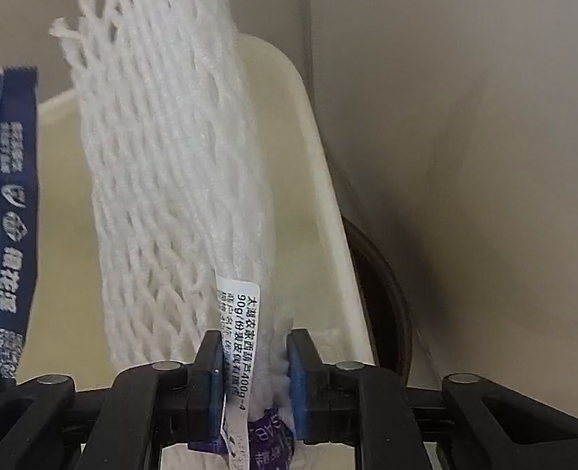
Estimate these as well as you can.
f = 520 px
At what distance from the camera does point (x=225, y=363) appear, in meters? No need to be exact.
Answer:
The depth is 0.11 m.
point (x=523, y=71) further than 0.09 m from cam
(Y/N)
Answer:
Y
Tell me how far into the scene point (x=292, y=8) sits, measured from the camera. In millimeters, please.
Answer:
Estimated at 347 mm.
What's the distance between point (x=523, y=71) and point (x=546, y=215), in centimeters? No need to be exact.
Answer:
Estimated: 6 cm.
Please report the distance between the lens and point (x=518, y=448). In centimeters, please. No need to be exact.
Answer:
Maybe 7 cm.
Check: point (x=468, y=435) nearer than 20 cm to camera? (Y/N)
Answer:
Y
